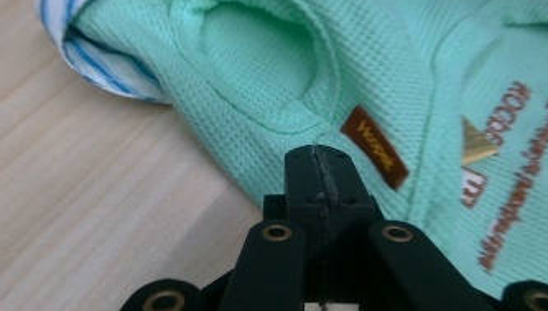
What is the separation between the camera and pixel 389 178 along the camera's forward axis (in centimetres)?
12.0

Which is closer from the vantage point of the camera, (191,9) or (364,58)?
(364,58)

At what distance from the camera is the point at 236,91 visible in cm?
14.1

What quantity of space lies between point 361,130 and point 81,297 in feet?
0.361

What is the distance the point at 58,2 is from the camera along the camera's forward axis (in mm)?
130

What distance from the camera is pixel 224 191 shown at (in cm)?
13.4

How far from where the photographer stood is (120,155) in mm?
138

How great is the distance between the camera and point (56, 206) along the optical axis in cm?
12.9

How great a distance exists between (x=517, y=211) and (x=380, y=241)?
10.3 centimetres

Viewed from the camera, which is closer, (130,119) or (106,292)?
(106,292)

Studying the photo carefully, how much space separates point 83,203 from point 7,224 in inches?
1.00

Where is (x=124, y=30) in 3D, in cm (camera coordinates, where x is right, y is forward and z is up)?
(-5.6, 13.5, 4.7)

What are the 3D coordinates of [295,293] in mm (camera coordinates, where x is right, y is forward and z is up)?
(3, 54, -21)

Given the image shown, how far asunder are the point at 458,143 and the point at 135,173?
0.398ft

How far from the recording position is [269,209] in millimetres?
85

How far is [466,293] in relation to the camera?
0.172 feet
